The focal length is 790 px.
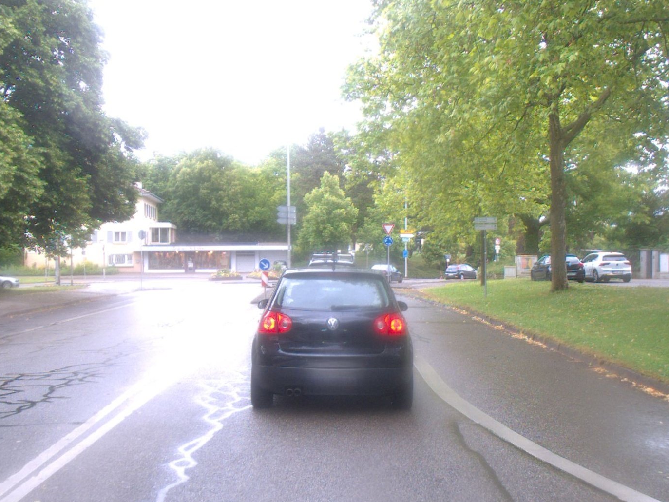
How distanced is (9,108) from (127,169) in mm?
8255

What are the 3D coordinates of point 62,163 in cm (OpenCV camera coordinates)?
(-1168, -357, 3371)

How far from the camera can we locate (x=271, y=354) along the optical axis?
776 cm

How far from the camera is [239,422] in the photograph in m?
7.57

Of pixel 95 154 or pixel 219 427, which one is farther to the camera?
pixel 95 154

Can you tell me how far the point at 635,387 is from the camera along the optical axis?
34.2 feet

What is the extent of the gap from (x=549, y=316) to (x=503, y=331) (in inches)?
86.9

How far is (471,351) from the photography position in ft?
47.7

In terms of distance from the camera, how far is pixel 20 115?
29.8 m

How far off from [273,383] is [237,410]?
652 mm

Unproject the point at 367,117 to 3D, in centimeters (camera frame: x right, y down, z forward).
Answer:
(110, -426, 2637)

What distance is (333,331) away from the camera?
7.75 meters

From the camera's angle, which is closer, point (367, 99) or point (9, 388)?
point (9, 388)

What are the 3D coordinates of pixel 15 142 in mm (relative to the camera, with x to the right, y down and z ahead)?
(-11797, -3820, 29057)

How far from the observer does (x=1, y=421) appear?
7682 millimetres

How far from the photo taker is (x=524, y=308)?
77.0 feet

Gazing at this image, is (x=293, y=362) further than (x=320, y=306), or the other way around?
(x=320, y=306)

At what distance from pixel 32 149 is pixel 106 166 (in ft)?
26.9

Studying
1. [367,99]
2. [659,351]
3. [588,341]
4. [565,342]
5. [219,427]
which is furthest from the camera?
[367,99]

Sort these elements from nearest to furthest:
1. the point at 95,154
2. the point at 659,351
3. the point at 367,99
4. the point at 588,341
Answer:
1. the point at 659,351
2. the point at 588,341
3. the point at 367,99
4. the point at 95,154

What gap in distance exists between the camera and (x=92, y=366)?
11937 millimetres

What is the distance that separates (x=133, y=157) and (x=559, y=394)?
34680 millimetres

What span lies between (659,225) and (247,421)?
50.3 m
